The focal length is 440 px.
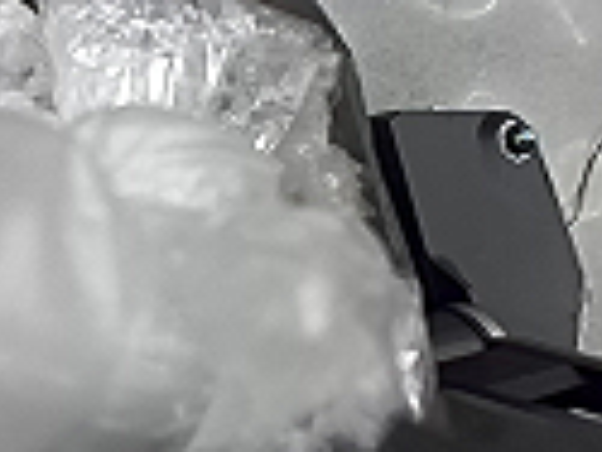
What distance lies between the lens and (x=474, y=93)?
0.981 metres

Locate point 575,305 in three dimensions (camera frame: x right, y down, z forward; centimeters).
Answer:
(34.4, 10.1, 58.7)

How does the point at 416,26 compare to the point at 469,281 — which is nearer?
the point at 469,281

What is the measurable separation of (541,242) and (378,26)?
533mm

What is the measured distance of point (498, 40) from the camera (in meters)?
0.992

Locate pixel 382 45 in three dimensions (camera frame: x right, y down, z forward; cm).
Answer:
(16.0, -35.8, 88.3)

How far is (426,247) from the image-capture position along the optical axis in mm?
518

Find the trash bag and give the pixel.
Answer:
(122, 252)

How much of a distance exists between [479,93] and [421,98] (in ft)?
0.483

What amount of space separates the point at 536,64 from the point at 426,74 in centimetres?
26.9

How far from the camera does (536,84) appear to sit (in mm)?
1003

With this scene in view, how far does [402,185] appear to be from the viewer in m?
0.533

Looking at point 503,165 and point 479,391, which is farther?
point 503,165

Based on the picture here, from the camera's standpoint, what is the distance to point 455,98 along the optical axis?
0.964 meters

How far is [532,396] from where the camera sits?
29.3cm

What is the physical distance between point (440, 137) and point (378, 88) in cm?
37.1

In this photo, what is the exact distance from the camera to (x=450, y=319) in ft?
1.472

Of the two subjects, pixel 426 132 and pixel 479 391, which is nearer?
pixel 479 391
